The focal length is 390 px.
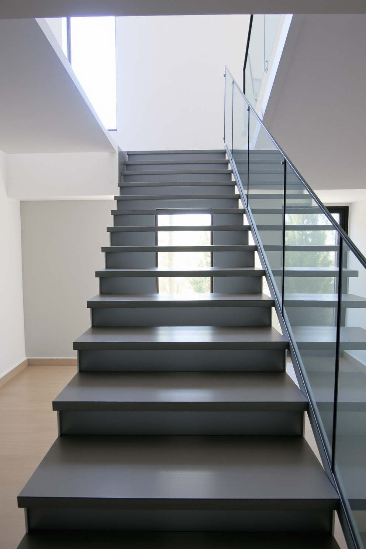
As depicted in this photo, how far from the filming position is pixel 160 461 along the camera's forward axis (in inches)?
65.2

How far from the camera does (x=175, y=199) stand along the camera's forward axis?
3719 millimetres

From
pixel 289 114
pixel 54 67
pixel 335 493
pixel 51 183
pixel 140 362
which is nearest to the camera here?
pixel 335 493

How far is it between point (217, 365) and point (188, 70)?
576 cm

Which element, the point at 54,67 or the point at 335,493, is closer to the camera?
the point at 335,493

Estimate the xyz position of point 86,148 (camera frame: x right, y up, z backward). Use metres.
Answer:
(-1.13, 1.47, -4.52)

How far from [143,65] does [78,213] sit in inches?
110

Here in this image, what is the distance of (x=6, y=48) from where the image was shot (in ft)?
7.73

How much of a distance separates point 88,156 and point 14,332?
275 centimetres

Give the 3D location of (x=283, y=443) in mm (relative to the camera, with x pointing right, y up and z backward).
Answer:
(466, -784, -1795)

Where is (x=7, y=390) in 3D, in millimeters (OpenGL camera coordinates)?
(-2200, -1453, -4867)

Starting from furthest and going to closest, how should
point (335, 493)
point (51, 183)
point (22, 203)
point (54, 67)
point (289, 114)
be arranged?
point (22, 203) > point (51, 183) > point (289, 114) > point (54, 67) > point (335, 493)

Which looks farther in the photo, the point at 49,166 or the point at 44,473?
the point at 49,166

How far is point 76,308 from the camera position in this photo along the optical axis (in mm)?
5988

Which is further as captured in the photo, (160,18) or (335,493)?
(160,18)

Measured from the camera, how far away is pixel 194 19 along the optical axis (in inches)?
251

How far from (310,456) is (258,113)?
3151 millimetres

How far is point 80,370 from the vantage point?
223 centimetres

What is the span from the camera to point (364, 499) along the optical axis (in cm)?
129

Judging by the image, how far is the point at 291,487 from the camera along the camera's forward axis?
1491 mm

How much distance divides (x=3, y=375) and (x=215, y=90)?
5.44m

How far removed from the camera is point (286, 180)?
7.54 ft

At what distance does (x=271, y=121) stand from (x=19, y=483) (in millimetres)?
3810
